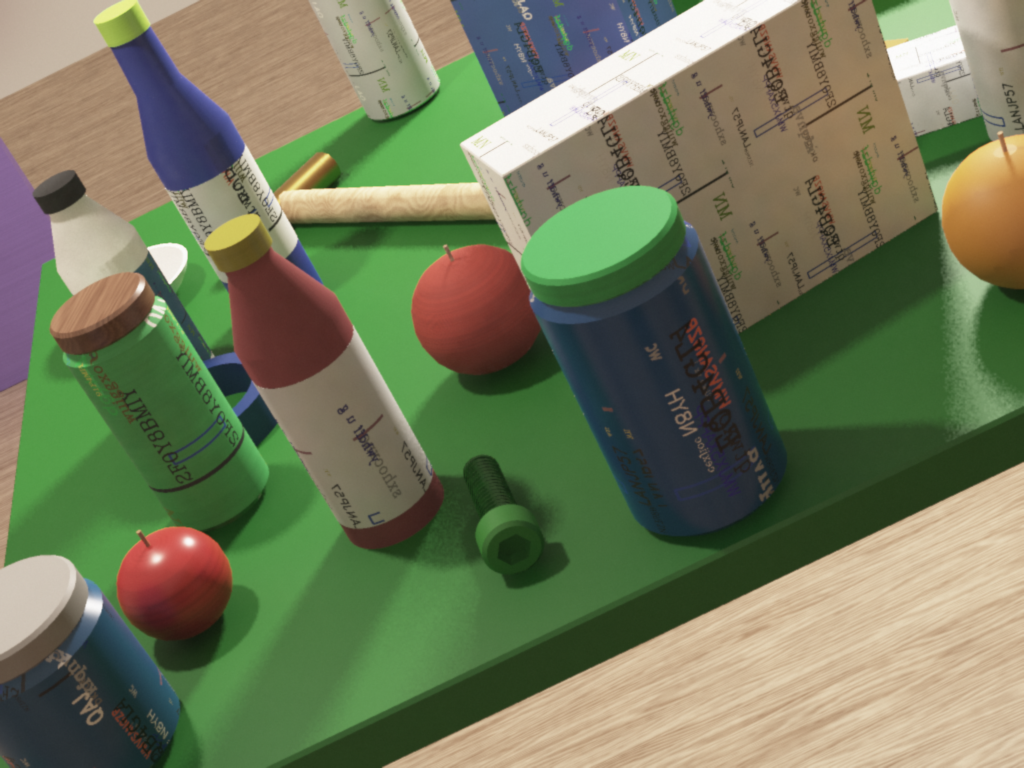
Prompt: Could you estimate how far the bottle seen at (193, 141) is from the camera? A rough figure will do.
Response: In camera coordinates, the bottle seen at (193, 141) has a depth of 1063 millimeters.

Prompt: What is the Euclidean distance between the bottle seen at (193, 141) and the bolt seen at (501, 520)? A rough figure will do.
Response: The real-world distance between the bottle seen at (193, 141) and the bolt seen at (501, 520) is approximately 401 millimeters.

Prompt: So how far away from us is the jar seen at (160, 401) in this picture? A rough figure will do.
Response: Judging by eye, the jar seen at (160, 401) is 903 millimeters from the camera.

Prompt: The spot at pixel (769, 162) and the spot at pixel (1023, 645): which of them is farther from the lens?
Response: Between the spot at pixel (769, 162) and the spot at pixel (1023, 645), the one lying at greater depth is the spot at pixel (1023, 645).

